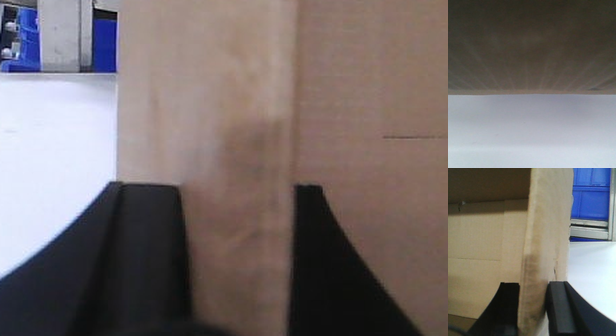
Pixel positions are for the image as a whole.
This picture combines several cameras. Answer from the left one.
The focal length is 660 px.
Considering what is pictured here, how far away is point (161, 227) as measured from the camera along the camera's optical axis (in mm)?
99

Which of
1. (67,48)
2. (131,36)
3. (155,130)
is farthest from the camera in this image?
(67,48)

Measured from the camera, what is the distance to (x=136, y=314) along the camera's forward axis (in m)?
0.080

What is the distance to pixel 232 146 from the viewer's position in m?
0.087

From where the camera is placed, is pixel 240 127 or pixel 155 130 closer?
pixel 240 127

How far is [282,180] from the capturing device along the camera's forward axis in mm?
80

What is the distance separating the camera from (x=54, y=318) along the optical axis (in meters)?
0.072

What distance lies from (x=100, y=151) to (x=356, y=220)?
0.430 metres

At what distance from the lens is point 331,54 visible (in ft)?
1.124

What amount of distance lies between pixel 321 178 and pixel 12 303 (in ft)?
0.931

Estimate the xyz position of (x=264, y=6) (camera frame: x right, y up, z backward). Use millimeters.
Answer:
(5, 20, -80)

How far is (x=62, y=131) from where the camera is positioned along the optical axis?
2.449 ft

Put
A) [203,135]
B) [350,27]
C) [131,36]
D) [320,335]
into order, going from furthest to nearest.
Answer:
[350,27] > [131,36] > [203,135] > [320,335]

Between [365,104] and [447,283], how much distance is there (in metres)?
0.102

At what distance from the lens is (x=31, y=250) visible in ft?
1.945

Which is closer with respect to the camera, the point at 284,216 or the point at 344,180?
the point at 284,216

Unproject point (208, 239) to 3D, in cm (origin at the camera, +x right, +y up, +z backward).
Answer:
(-0.2, -1.0, -9.2)

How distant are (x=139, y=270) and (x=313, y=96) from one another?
0.871 feet

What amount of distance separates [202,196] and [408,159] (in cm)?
28.1

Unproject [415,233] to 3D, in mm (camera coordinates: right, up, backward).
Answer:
(100, -34, -360)

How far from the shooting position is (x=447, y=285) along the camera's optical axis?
14.28 inches

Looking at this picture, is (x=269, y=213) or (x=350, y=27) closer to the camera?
(x=269, y=213)

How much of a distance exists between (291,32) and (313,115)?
0.268m
